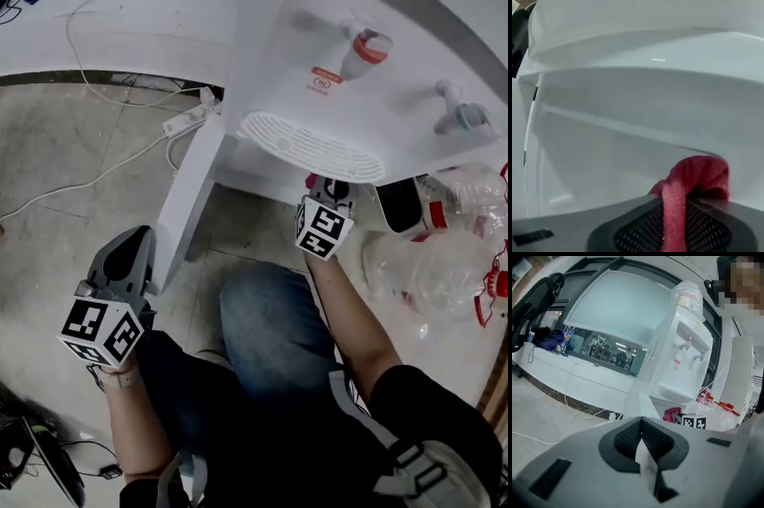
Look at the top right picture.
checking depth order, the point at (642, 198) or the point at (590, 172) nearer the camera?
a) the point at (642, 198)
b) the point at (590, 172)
a) the point at (642, 198)
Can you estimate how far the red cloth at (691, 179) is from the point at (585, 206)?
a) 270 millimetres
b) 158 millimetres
a) 270 millimetres
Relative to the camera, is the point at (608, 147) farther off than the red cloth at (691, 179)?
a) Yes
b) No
a) Yes
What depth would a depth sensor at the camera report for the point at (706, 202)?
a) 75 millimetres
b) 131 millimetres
a) 75 millimetres
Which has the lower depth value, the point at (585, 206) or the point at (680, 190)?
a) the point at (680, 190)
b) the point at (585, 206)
a) the point at (680, 190)
